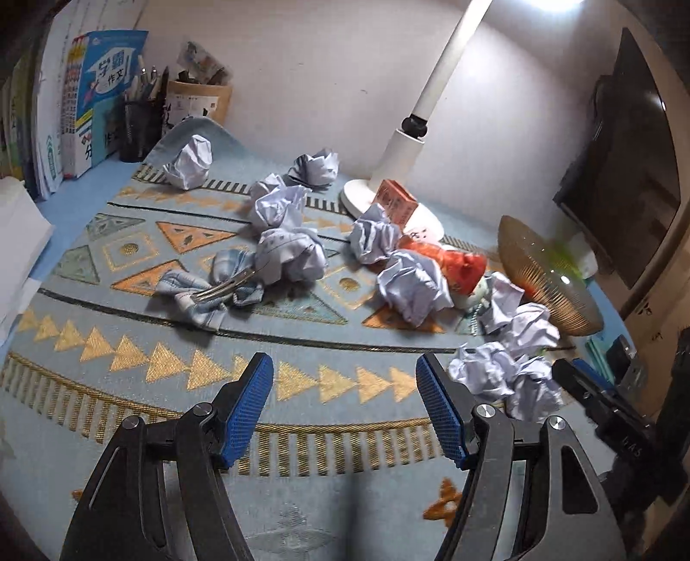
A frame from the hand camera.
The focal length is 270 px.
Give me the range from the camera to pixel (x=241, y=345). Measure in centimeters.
15.7
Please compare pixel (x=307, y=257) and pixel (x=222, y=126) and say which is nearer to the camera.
pixel (x=307, y=257)
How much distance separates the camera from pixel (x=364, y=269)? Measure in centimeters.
25.6
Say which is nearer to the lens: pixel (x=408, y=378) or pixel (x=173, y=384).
pixel (x=173, y=384)
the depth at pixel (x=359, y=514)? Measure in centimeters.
10.4
